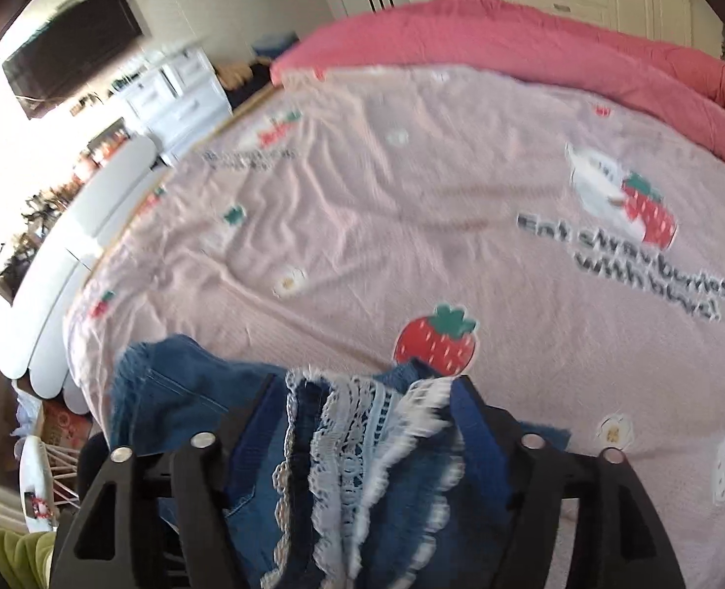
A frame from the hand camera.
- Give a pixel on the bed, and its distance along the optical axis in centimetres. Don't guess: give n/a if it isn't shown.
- (420,215), 28.3 centimeters
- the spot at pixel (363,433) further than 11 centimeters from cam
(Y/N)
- Y
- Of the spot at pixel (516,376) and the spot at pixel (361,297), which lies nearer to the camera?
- The spot at pixel (516,376)
